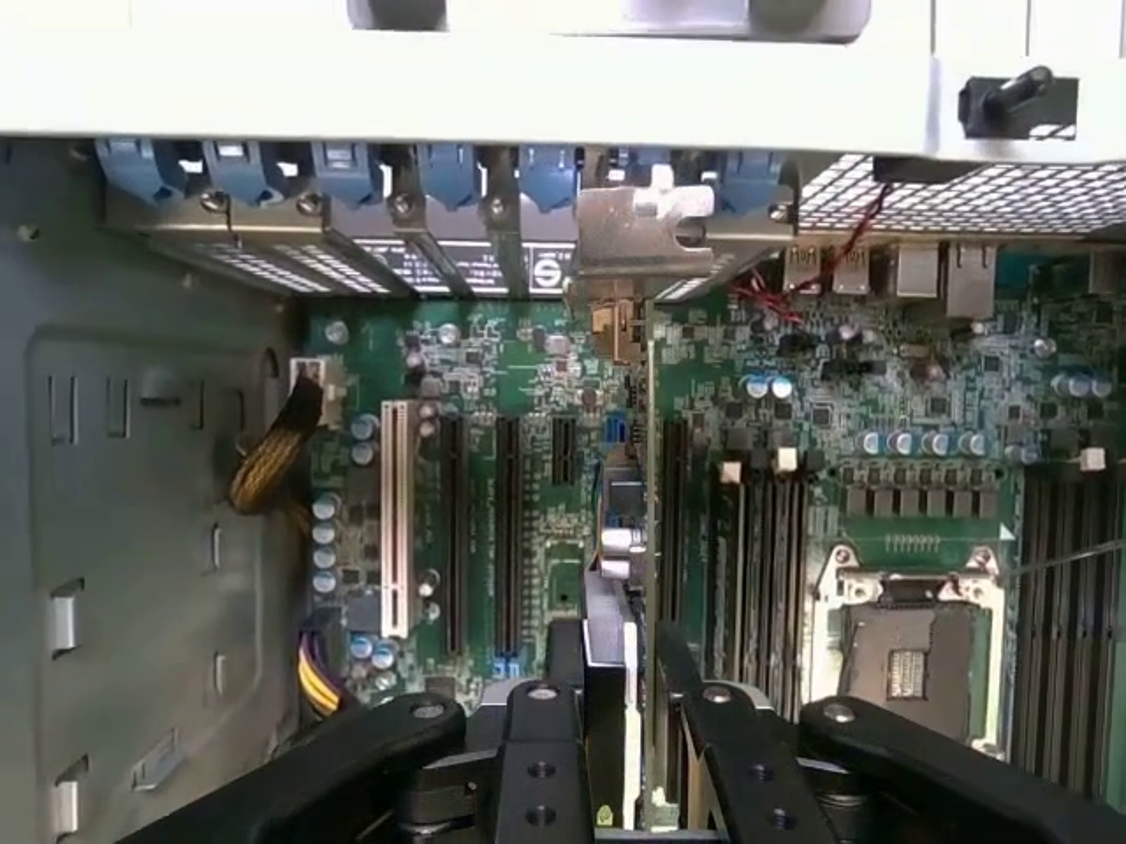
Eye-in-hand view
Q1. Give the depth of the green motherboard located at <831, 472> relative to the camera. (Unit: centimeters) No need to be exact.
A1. 26 centimetres.

